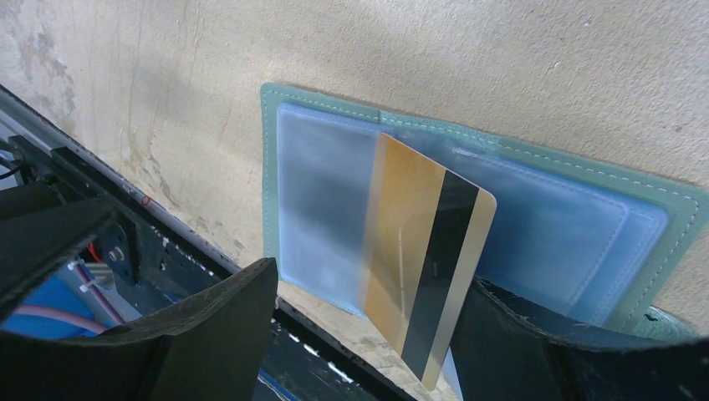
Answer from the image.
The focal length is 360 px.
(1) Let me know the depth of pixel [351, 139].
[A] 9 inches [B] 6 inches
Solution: [B]
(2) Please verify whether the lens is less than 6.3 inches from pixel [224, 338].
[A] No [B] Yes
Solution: [B]
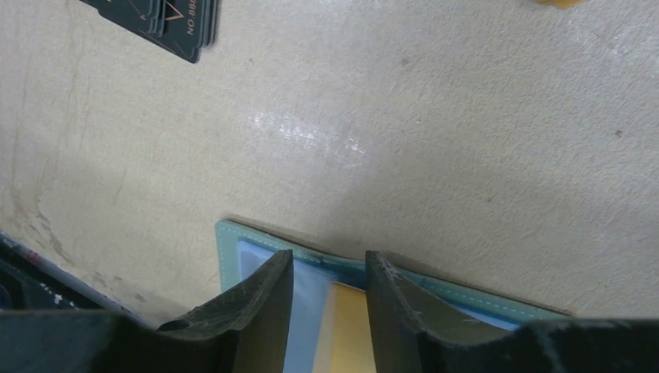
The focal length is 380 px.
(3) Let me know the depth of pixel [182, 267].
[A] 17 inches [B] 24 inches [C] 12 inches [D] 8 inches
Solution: [D]
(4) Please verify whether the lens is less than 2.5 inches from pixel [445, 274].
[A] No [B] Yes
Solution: [A]
